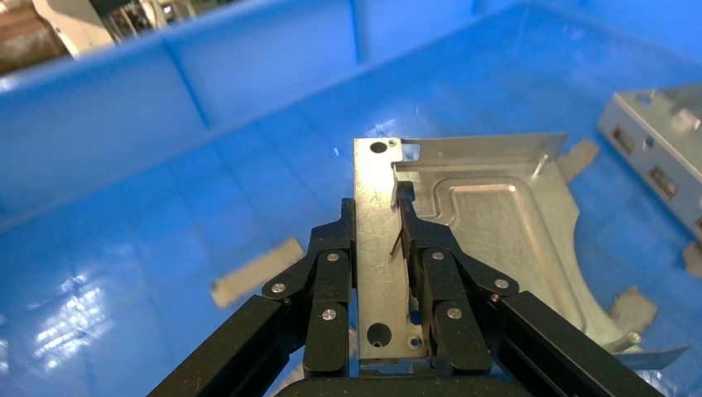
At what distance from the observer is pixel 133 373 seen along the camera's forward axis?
0.756 ft

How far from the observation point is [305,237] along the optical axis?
28.8cm

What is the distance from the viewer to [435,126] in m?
0.369

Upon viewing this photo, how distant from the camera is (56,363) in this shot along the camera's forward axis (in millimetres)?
239

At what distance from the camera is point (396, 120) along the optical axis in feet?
1.246

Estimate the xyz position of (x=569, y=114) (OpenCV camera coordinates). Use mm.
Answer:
(222, -90, 365)

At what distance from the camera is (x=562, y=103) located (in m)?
0.377

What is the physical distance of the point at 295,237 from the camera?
28.9 centimetres

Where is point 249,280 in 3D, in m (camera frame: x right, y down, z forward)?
(-0.075, 0.057, 0.265)

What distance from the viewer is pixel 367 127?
0.376m

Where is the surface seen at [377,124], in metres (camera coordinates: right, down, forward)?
(0.026, -0.082, 0.379)

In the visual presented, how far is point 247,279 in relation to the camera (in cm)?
26.5
